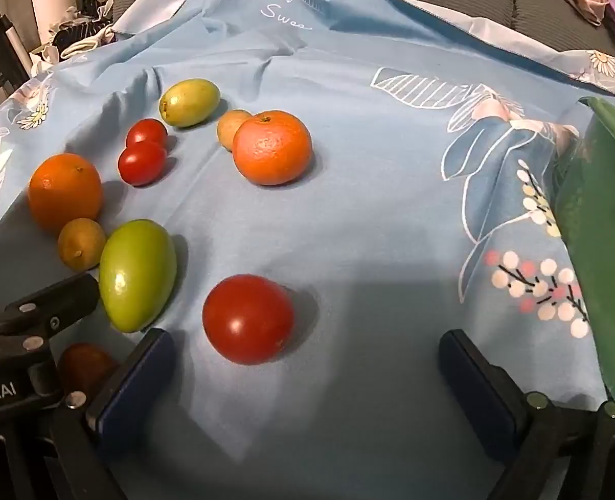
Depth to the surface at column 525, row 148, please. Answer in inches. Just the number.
5.5
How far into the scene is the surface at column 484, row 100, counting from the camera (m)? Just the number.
0.189
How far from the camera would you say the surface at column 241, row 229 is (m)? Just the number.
0.147
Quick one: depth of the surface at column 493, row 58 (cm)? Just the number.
36.7
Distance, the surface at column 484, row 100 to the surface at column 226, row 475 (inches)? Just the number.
10.5
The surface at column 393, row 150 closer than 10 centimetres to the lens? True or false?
false
